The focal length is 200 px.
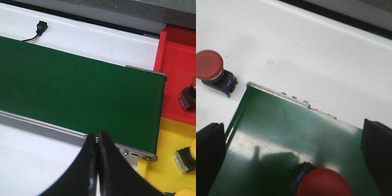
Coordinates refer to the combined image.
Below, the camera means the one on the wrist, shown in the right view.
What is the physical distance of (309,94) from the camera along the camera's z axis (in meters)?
0.310

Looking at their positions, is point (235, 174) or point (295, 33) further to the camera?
point (295, 33)

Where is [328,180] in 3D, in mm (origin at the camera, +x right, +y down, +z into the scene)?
(26, 63, 158)

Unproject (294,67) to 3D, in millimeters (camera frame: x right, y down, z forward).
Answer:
(0, -50, 323)

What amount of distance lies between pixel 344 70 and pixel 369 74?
41mm

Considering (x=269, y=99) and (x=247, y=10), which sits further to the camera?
(x=247, y=10)

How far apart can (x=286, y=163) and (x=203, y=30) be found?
0.865ft

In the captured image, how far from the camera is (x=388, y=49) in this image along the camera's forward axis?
339mm

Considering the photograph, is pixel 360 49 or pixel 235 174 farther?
pixel 360 49

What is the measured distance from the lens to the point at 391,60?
1.094 feet

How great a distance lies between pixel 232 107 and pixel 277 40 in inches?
5.25

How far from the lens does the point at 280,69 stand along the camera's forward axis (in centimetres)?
32.1

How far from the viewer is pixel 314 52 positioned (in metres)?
0.332

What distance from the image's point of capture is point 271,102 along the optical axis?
23.0 cm

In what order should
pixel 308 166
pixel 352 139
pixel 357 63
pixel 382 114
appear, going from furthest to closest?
pixel 357 63, pixel 382 114, pixel 352 139, pixel 308 166

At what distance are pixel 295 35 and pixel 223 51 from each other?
12.2 centimetres

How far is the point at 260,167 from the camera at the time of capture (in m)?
0.212

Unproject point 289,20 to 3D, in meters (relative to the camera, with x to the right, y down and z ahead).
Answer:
(-0.008, -0.136, 0.348)

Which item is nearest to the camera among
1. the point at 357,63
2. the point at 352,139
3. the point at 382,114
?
the point at 352,139

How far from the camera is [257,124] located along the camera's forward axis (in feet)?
0.734

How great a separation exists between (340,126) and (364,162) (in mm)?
44

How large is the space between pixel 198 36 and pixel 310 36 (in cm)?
18.7

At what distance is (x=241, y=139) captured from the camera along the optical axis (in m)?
0.219
